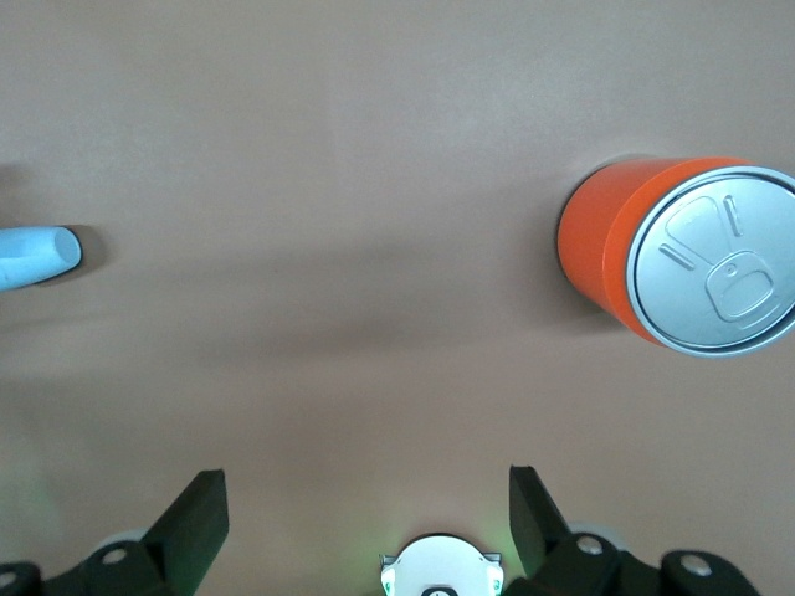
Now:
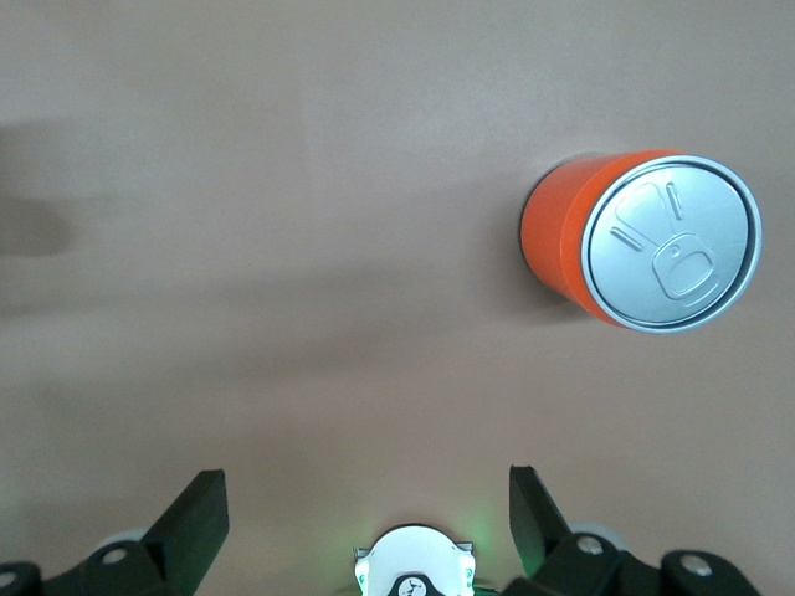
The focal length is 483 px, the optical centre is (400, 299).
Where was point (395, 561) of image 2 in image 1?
[422, 572]
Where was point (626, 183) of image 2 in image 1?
[680, 195]
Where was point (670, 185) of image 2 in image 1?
[728, 199]
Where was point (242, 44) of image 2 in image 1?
[268, 44]
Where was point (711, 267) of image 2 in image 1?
[771, 287]
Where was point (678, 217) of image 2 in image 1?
[737, 234]
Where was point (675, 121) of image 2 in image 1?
[729, 119]
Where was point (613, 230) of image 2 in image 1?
[662, 247]
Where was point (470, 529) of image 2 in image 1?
[497, 539]
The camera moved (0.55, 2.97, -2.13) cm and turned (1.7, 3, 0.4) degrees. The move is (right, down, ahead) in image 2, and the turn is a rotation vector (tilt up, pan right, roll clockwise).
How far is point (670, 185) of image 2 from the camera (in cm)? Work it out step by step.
Match in image 1: (728, 199)
Lens distortion: small
With the camera's turn undone = (728, 199) rotated by (-1.7, -3, -0.4) degrees = (690, 215)
Shift in y = 215 - 185 = 30 px
Pixels from centre = 215 - 299 = -84 px
Depth = (focal length × move down - pixels from centre × move ahead) / shift = (483 × 2.97 - (-84) × (-2.13)) / 30 = (1434.51 - 178.92) / 30 = 1255.59 / 30 = 41.9 cm
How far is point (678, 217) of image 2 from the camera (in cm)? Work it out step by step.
Match in image 1: (737, 234)
Lens distortion: small
With the camera's turn undone = (737, 234) rotated by (-1.7, -3, -0.4) degrees = (699, 248)
Shift in y = 248 - 217 = 31 px
Pixels from centre = 248 - 299 = -51 px
Depth = (focal length × move down - pixels from centre × move ahead) / shift = (483 × 2.97 - (-51) × (-2.13)) / 31 = (1434.51 - 108.63) / 31 = 1325.88 / 31 = 42.8 cm
